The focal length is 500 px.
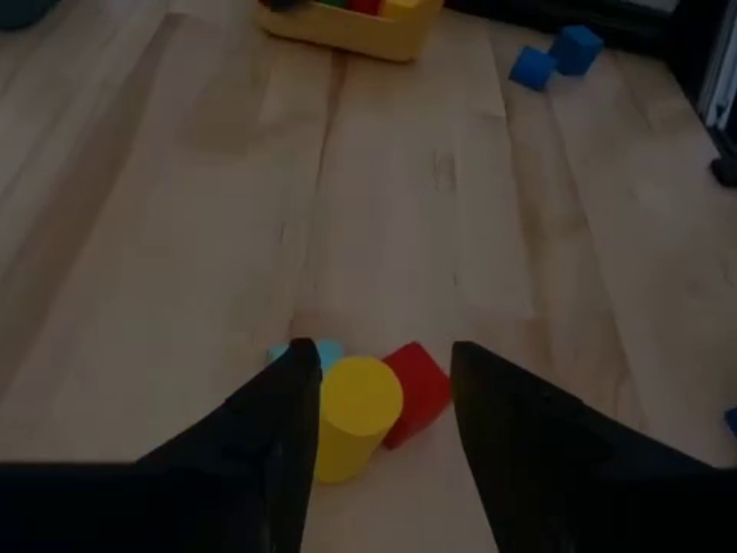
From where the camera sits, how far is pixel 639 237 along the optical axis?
341 mm

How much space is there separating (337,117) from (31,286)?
21.7 cm

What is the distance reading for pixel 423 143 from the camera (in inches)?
13.81

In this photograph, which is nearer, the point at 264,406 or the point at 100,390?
the point at 264,406

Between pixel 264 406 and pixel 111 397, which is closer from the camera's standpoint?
pixel 264 406

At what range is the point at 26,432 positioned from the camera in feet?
0.614

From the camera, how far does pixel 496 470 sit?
0.278ft

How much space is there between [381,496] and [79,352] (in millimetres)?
144

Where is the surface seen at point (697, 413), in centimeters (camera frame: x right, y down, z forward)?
(17.1, 7.2, 26.4)

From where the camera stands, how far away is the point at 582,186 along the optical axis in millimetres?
361

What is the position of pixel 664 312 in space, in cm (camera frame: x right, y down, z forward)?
(17.6, 2.2, 30.3)

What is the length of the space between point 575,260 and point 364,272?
13.7 centimetres

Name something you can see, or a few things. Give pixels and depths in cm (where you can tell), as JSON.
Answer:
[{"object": "light blue block", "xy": [327, 355]}, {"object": "red block", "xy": [419, 389], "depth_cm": 20.2}, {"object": "yellow cylinder", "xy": [352, 407], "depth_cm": 16.0}]

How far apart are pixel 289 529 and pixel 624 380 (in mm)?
242

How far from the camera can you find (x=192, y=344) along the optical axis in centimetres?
22.4

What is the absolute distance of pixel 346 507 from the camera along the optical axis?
0.650ft

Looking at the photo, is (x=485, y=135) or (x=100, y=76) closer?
(x=100, y=76)

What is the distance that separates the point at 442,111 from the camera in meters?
0.380
